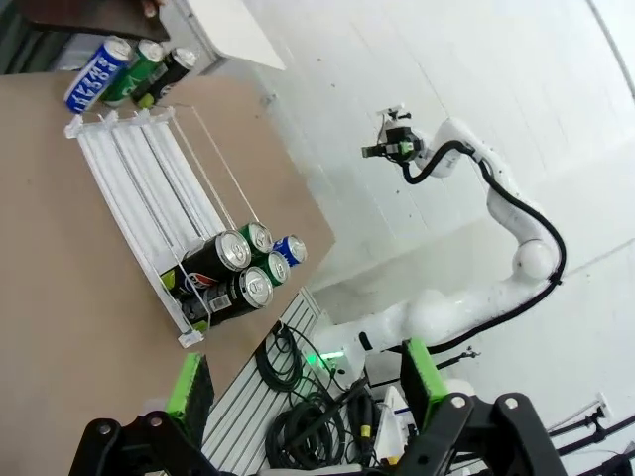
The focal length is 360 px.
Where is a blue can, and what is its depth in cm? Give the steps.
Location: (292, 247)
Edge pixels: (281, 239), (303, 260)
Size in the image = sqrt((303 - 281)^2 + (260 - 239)^2) = 30 px
Real size: about 5.1 cm
Depth = focal length * real size / size in the image = 360 * 5.1 / 30 = 61.2 cm
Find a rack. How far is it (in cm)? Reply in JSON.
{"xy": [164, 212], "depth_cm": 55.1}
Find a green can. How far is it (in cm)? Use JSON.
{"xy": [274, 265], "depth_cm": 52.4}
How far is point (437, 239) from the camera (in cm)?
198.2
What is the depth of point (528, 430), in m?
0.08
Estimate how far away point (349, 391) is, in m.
1.05
